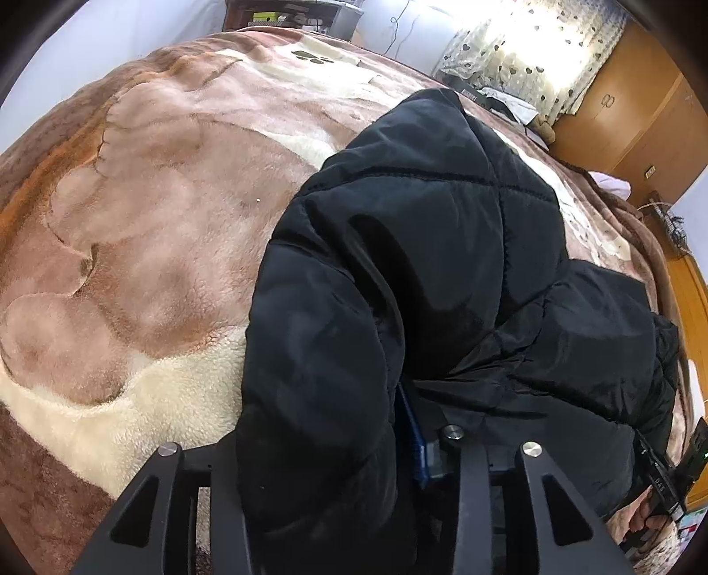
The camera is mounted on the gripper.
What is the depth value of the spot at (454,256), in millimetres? The camera is 97 millimetres from the spot at (454,256).
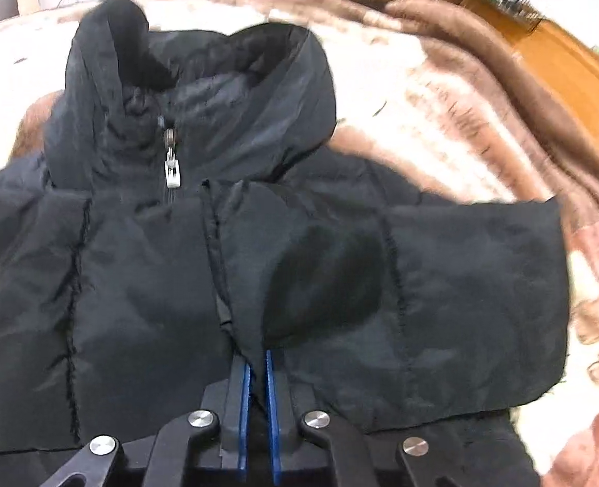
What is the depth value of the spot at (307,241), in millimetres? The camera is 142 millimetres from the spot at (307,241).
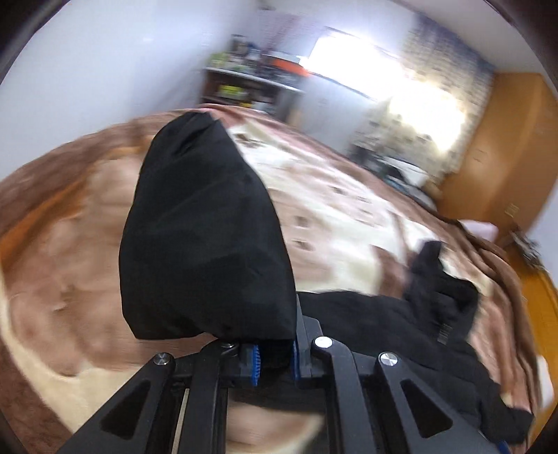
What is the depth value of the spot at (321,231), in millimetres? The camera is 469 millimetres from the spot at (321,231).
